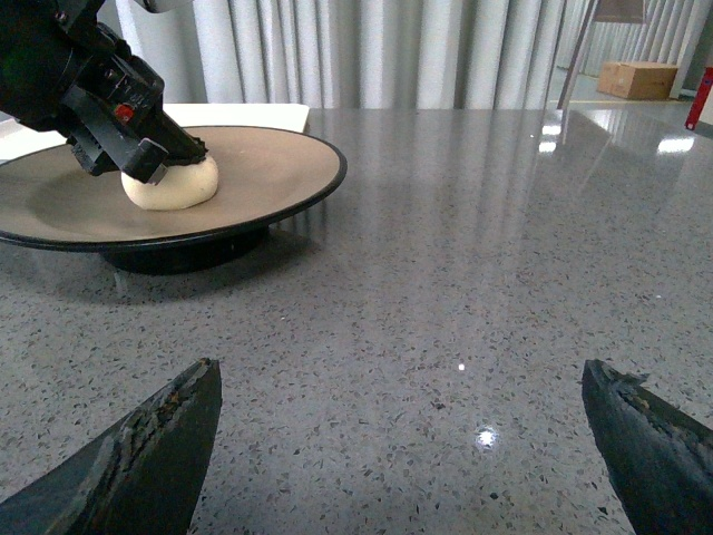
The distance from the fingertips to the white bun located at (186, 186) is 22.5 cm.
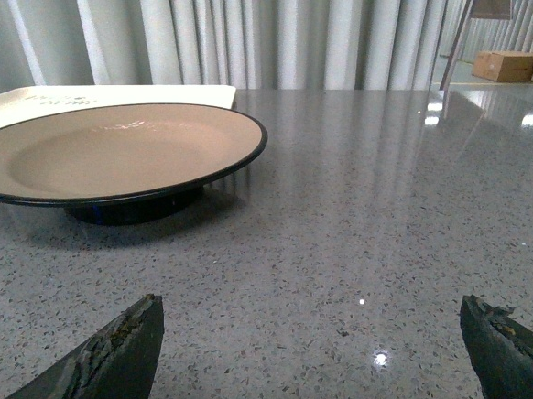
The distance from the fingertips to the plate located at (121, 153) is 28.5 cm.
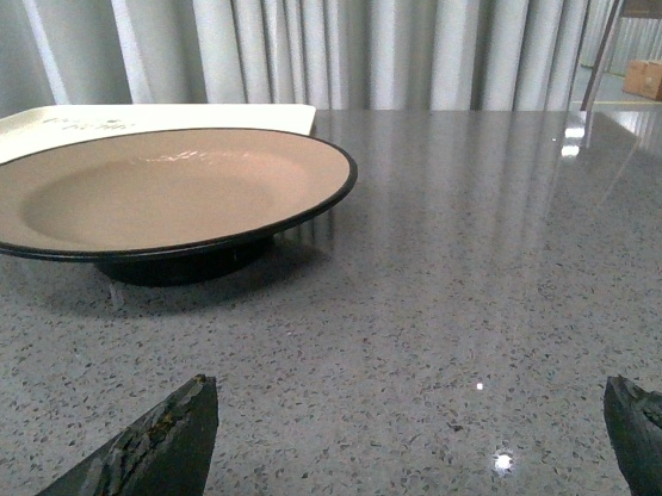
The distance from the fingertips to the plate located at (128, 199) is 28.5 cm.
